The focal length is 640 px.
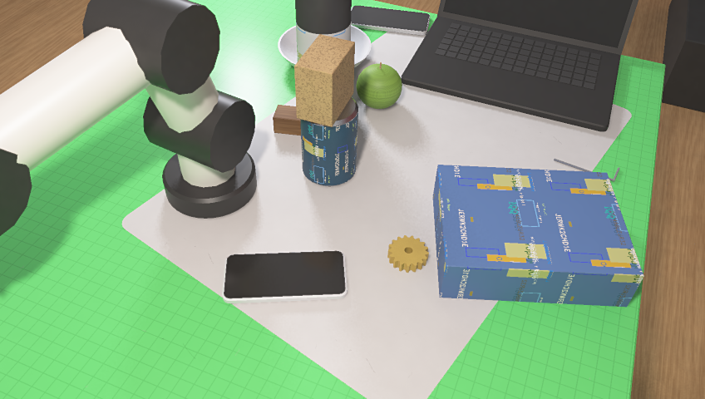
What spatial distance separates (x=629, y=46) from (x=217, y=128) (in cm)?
201.1

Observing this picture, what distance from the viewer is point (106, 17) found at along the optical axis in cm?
61.3

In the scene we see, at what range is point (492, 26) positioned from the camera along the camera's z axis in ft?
3.758

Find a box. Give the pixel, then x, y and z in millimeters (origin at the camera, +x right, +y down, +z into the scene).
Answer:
(532,237), at (205, 43, 724)

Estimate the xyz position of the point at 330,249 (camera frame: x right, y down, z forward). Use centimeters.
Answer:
(-2.7, 6.2, 78.0)

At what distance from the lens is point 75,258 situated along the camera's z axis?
76.1cm

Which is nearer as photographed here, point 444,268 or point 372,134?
point 444,268

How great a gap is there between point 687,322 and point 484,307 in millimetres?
963

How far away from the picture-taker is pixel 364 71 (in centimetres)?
95.4

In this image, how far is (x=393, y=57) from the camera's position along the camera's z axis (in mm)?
1089

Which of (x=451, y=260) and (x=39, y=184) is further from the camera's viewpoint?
(x=39, y=184)

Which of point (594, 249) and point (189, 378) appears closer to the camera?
point (189, 378)

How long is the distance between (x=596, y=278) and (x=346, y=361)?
28.7 centimetres

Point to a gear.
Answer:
(407, 253)

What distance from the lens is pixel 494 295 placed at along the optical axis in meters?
0.724

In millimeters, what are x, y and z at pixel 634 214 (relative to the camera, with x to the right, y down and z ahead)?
(370, 20, 836)

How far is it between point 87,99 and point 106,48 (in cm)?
5.1

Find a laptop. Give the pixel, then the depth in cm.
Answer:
(527, 56), 108.1 cm

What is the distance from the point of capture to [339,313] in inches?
28.08

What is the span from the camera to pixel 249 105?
767 millimetres
